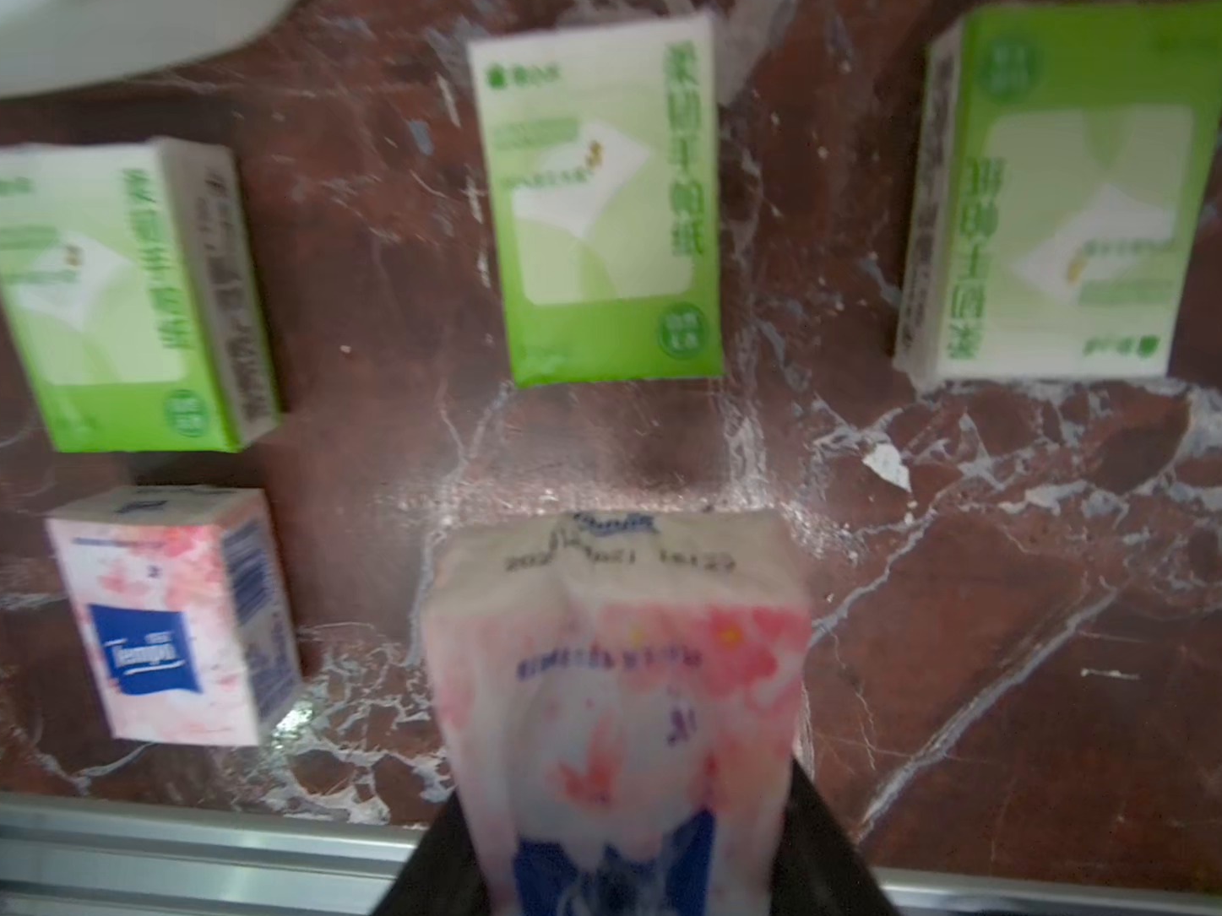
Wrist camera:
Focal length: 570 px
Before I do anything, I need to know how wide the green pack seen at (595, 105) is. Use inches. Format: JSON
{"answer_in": 2.0}
